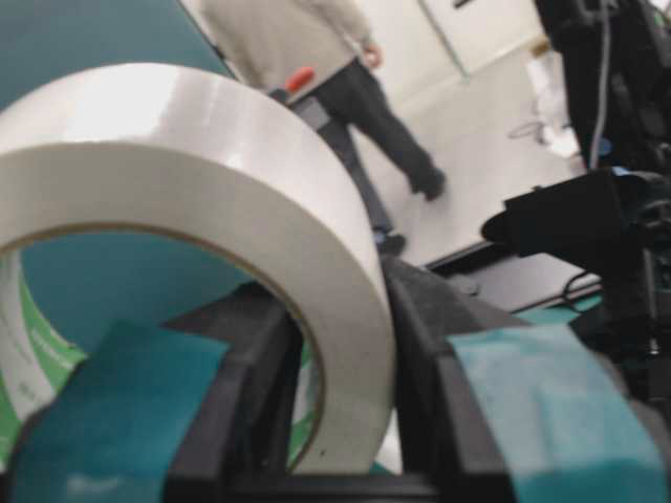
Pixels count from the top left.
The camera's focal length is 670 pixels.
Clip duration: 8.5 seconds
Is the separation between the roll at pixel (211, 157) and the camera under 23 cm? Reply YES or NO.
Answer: YES.
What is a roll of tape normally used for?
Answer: Sticking or sealing things
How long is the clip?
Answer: 8.5 seconds
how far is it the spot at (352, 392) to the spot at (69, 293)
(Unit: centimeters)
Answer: 39.7 cm.
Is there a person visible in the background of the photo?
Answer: Yes, partly visible
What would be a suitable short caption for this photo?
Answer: A robotic gripper with teal-covered fingertips holds a roll of white tape.
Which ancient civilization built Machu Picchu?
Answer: The Inca
